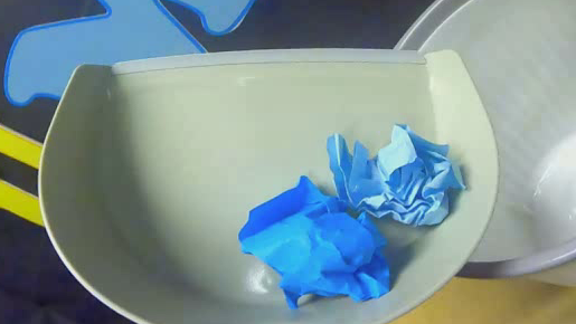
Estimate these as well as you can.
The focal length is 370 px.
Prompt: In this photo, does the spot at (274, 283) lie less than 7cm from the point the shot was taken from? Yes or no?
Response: No

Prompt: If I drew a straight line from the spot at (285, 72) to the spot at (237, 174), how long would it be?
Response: 6.5cm

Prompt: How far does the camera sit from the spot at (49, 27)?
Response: 47.0cm

